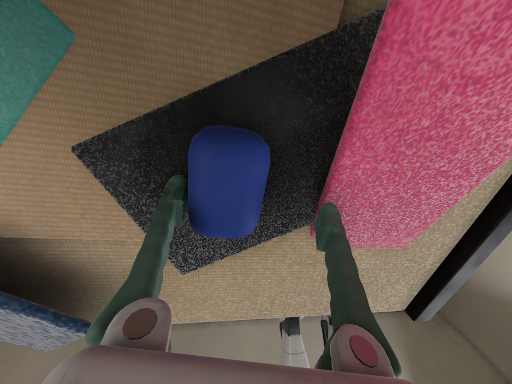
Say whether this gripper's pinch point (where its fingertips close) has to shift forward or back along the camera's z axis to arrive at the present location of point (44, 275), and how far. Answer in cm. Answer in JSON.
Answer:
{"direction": "forward", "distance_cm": 2.6}

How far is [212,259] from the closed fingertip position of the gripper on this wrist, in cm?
9.3

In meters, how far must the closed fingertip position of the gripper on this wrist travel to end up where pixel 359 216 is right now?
0.121

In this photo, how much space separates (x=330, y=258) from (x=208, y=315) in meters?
0.239

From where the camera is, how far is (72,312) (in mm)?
232

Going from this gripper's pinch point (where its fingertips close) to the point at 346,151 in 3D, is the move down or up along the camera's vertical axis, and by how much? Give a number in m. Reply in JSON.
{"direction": "up", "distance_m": 0.043}

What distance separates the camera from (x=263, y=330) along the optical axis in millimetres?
1505

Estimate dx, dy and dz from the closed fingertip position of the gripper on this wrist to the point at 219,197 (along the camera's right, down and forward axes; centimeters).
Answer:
(-2.4, -0.7, -5.2)

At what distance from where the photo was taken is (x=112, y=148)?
0.147 meters

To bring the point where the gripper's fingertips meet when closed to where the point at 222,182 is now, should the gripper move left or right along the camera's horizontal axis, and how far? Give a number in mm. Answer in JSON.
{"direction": "left", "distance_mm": 21}

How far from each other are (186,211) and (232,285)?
0.137 meters

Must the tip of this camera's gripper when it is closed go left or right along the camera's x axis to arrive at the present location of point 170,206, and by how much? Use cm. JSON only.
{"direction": "left", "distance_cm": 5.8}

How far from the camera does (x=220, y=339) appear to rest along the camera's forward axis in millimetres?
1400

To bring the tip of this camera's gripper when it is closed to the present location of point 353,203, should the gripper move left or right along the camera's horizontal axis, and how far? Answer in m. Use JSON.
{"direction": "right", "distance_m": 0.102}

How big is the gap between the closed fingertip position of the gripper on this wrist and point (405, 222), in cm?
18.0

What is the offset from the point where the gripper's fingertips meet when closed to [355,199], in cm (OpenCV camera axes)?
(10.2, -0.3, 0.6)

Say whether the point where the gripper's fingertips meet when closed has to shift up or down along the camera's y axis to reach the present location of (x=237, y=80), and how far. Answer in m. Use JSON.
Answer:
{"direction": "up", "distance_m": 0.096}

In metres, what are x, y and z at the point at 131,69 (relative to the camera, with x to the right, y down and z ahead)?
(-0.088, -0.087, 0.128)

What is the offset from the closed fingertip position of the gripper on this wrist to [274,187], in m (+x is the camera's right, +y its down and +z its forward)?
(0.020, -0.016, 0.007)

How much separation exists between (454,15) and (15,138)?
286 mm
